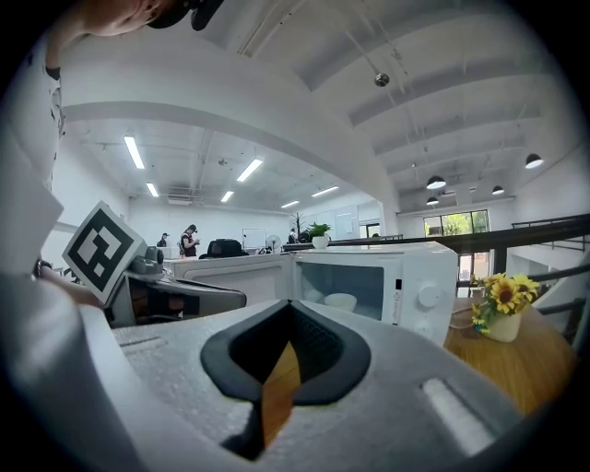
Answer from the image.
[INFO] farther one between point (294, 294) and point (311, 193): point (311, 193)
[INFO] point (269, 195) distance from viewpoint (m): 5.45
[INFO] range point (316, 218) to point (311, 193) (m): 1.03
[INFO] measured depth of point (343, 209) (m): 4.96
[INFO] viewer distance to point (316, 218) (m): 5.42
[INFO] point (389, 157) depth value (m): 3.40
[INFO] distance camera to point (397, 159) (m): 3.39
